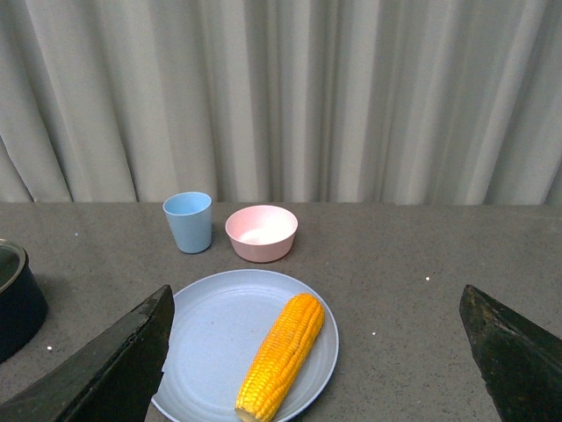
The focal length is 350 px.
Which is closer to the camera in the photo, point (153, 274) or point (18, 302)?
point (18, 302)

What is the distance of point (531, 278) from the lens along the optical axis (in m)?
0.524

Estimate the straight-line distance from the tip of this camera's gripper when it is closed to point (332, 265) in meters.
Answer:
0.463

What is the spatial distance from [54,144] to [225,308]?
1.716ft

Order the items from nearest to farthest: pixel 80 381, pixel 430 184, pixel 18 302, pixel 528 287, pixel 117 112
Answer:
pixel 80 381 < pixel 18 302 < pixel 528 287 < pixel 117 112 < pixel 430 184

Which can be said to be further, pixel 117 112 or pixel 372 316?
pixel 117 112

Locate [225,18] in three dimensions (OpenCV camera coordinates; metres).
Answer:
(-0.093, -0.324, 0.573)

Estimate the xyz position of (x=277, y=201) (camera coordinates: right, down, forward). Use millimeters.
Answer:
(-10, -30, 770)

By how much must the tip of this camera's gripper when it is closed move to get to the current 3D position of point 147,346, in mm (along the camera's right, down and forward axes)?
(-40, 9, -18)

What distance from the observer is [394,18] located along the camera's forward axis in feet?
1.914

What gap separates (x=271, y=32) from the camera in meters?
0.610

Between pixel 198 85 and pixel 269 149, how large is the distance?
0.179m

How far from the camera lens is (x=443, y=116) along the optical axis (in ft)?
2.139

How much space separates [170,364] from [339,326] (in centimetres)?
20.8

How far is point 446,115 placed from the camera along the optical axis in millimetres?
657

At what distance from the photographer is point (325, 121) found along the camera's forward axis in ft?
2.249

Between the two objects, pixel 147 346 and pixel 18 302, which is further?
pixel 18 302

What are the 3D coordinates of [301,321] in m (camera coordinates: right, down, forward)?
(0.022, 0.119, 0.391)

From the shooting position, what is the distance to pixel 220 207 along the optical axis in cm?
72.7

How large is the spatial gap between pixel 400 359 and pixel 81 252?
1.732ft

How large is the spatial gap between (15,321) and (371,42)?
0.651 metres

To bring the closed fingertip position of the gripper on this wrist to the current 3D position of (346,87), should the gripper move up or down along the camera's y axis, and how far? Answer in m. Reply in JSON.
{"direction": "up", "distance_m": 0.256}

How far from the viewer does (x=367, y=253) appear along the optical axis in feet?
1.908

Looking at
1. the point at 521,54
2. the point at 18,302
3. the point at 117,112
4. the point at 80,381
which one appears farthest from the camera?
the point at 117,112

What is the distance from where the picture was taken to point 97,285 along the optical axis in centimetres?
52.4

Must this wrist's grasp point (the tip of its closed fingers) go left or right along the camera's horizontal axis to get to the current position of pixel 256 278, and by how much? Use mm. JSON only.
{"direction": "left", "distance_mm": 43}

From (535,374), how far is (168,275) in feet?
1.719
